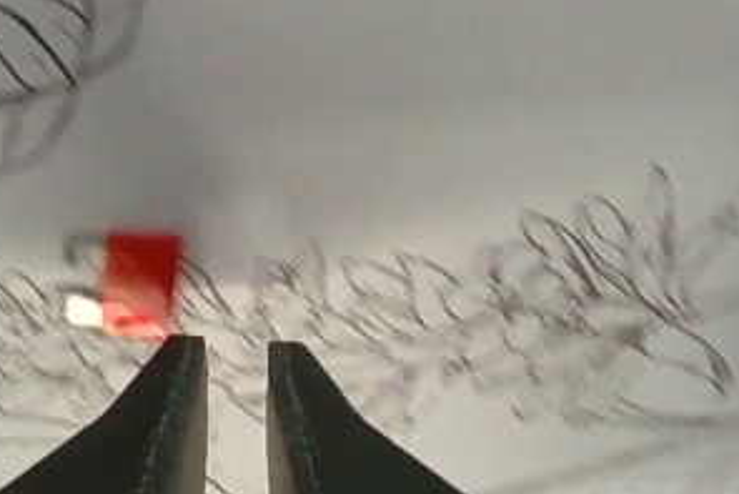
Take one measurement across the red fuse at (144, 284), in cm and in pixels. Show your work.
Actual size ≈ 1.2 cm
Edges: (101, 280), (173, 288)
Size in the image = √((173 - 101)² + (288 - 280)²) = 72 px
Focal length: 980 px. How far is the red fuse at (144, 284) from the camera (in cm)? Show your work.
Depth = focal length · actual size / size in the image = 980 · 1.2 / 72 = 16.3 cm
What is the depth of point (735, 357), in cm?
17.9
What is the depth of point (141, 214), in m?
0.156
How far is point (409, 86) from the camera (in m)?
0.151
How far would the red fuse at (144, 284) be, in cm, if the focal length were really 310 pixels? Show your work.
Depth = focal length · actual size / size in the image = 310 · 1.2 / 72 = 5.2 cm
